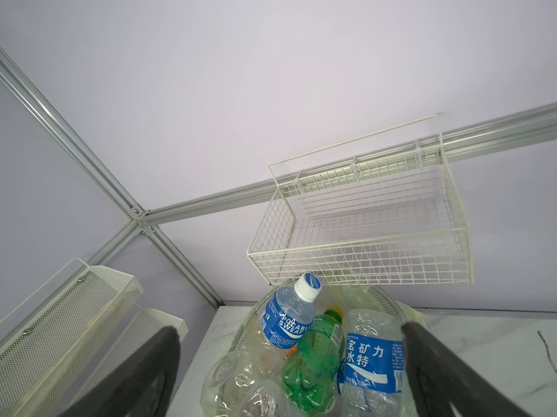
Measured left/right from the fingertips, the green bottle near (313, 360) sits 3.3 centimeters to the right.
Seen from the camera, the green bottle near (313, 360) lies at a depth of 28.2 centimeters.
